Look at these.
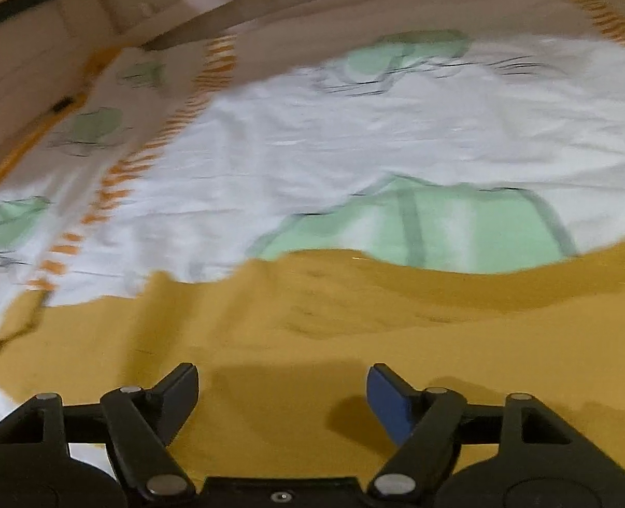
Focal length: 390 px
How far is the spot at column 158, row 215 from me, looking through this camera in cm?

38.3

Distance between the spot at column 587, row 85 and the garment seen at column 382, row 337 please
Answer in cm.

36.7

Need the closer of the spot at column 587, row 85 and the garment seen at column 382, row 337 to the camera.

garment seen at column 382, row 337

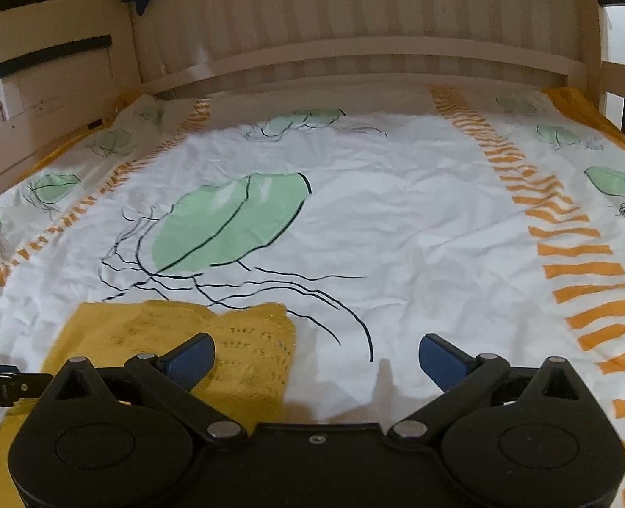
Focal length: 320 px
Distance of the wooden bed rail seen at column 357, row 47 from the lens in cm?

86.5

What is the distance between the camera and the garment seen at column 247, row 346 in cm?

16.2

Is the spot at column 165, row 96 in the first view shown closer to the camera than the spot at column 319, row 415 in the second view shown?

No.

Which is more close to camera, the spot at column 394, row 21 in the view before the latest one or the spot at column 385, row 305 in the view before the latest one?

spot at column 385, row 305 in the view before the latest one

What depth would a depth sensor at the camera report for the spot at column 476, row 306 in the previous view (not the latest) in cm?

18.0

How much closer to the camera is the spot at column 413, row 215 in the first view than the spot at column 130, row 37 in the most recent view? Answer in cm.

71.9

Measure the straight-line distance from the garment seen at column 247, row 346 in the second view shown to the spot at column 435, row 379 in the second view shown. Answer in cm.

9.9

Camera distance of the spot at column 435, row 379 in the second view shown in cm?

10.5

